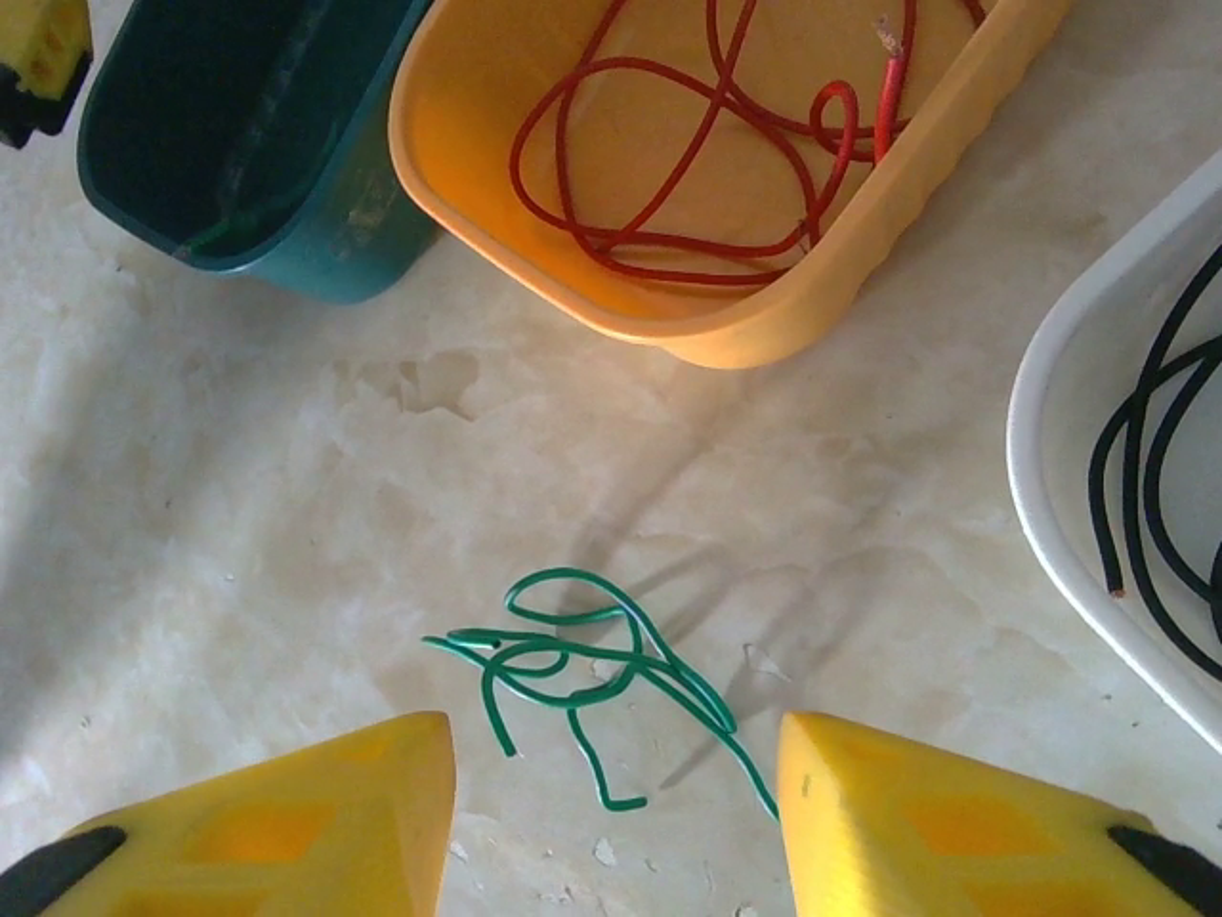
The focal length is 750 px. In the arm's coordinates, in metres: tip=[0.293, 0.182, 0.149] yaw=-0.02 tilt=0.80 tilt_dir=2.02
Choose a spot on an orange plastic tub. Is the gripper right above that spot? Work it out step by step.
Orange plastic tub: pixel (485, 58)
Spot straight below the gripper: (818, 692)
Gap right in the image ≈ -0.084 m
Gap up in the image ≈ 0.204 m
Image right, in the arm's axes = (cos(yaw), sin(yaw)) = (cos(-0.02), sin(-0.02)) = (1.000, -0.020)
Image up, in the arm's axes = (-sin(yaw), cos(yaw)) = (0.020, 1.000)
Move = gap right · image right + gap up · image up = -0.084 · (1.000, -0.020) + 0.204 · (0.020, 1.000) = (-0.080, 0.206) m
Target = tip + move = (0.293, 0.182) + (-0.080, 0.206) = (0.213, 0.388) m
Distance to move = √((-0.080)² + 0.206²) = 0.221 m
Lined up (within 0.02 m)? 0.221 ≥ 0.02, so no
